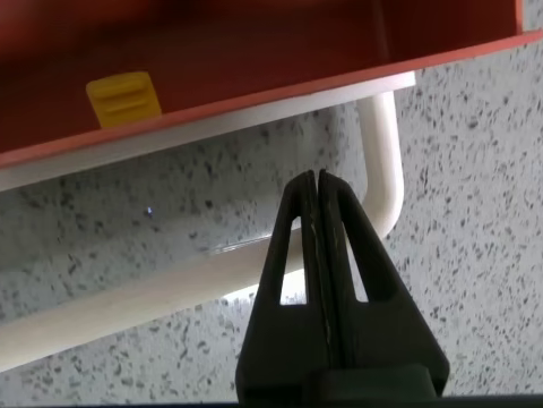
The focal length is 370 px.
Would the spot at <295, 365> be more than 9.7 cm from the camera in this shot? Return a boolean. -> False
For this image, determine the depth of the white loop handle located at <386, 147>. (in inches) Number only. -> 5.3
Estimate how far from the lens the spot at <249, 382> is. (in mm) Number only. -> 63
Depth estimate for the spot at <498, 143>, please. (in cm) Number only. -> 16.9
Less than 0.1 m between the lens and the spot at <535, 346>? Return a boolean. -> False
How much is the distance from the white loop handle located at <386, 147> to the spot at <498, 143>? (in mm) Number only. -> 74
